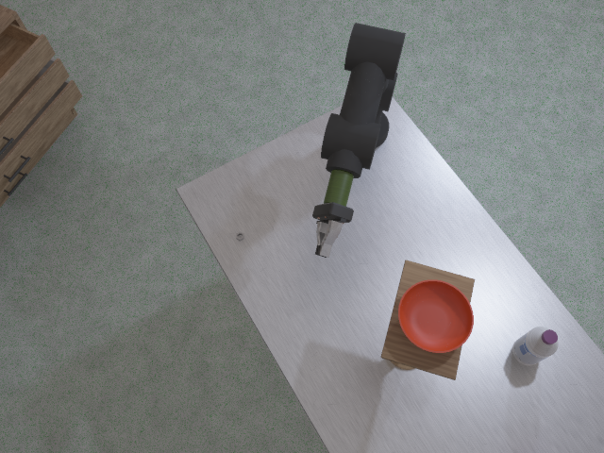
Does the gap between the lens and the spot at pixel (x=537, y=339) exceed 1.7 m? Return a boolean.
false

What's the distance to the bowl at (x=435, y=316) from the camera position? Use meters. Number only.
1.10

Does the bottle at (x=535, y=345) sit beyond the 3 m mark from the camera? Return a boolean.
false

Estimate the distance from the camera to the spot at pixel (x=328, y=229). Use meters. Number only.
1.16

